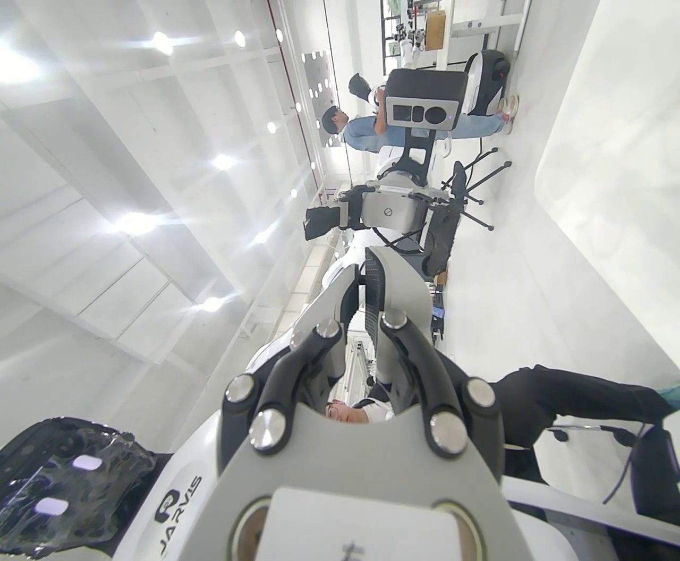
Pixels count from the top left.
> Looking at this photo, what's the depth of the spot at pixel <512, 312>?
204.3cm
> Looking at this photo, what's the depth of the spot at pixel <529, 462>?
83.1cm
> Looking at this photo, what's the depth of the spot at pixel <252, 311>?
461.0cm
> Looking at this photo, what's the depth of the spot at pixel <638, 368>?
96.5cm
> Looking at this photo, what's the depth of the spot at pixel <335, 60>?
516.6cm
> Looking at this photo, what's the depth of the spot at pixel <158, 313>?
335.2cm
